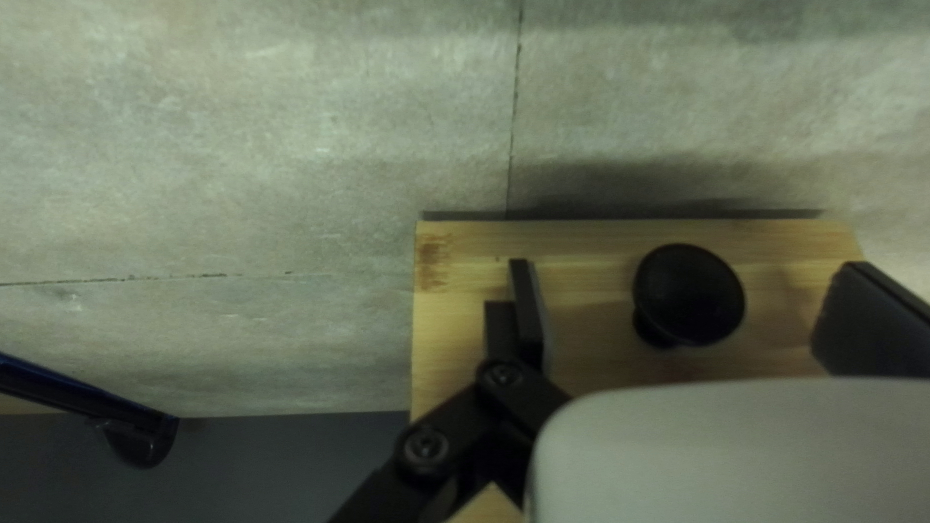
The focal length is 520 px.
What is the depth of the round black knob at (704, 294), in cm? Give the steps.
Physical size: about 3.4 cm
Endpoints: (633, 297), (743, 293)
Size in pixels = sqrt((743 - 633)^2 + (297 - 293)^2) = 110 px
Distance = focal length * physical size / size in pixels = 520 * 3.4 / 110 = 16.1 cm
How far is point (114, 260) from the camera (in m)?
0.215
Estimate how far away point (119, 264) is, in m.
0.219
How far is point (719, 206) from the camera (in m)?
0.189
